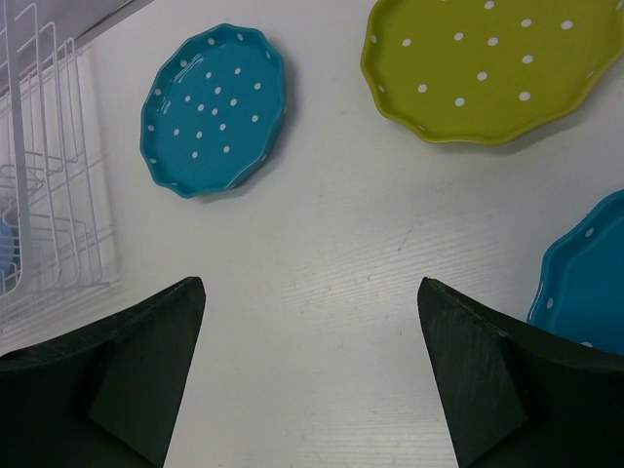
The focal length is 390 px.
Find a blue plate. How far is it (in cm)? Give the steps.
Position in the image: (213, 112)
Edges: (179, 194), (249, 30)
Size in pixels = sqrt((249 - 179)**2 + (194 - 30)**2) = 178 px
Real size ~ 19.0 cm
Depth = focal length * real size / size in pixels = 390 * 19.0 / 178 = 41.6 cm
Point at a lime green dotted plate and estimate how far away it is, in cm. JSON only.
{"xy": [460, 70], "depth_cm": 31.4}
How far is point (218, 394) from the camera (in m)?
0.375
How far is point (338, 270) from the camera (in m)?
0.341
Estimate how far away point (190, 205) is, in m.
0.428
